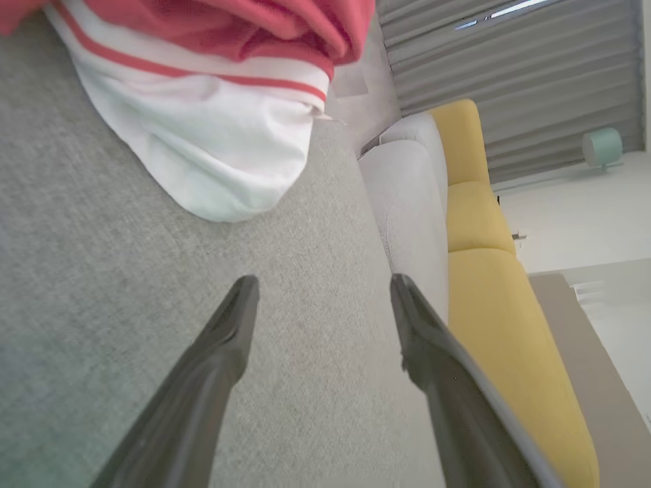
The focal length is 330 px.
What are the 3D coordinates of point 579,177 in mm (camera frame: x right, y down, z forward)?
(2185, -575, 2839)

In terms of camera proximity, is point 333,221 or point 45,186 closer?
point 45,186

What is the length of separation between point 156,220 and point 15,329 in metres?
0.06

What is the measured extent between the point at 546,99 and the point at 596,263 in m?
2.00

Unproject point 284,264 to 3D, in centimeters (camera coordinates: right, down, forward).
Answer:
(-2.4, 1.2, 19.4)

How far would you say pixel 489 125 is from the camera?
3.21 m

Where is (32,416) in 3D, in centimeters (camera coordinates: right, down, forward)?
(-8.1, 4.8, 8.5)

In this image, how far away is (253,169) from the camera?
140 mm

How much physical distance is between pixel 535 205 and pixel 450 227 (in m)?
1.18

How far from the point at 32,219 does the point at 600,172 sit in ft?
12.04

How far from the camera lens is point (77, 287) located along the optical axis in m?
0.10

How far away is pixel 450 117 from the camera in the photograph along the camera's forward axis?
2.55m

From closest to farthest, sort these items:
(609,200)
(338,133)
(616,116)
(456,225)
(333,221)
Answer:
(333,221)
(338,133)
(456,225)
(609,200)
(616,116)

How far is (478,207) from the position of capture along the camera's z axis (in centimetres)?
208.2

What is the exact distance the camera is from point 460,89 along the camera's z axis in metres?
3.15

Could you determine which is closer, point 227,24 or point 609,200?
point 227,24

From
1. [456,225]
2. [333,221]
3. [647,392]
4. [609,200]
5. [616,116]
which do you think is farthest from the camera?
[616,116]

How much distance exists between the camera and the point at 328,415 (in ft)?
0.68

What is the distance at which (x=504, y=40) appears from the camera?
2911 mm

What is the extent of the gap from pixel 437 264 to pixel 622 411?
0.79m

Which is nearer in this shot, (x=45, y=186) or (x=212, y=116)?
(x=45, y=186)

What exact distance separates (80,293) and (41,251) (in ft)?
0.05

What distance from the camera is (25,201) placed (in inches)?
3.61
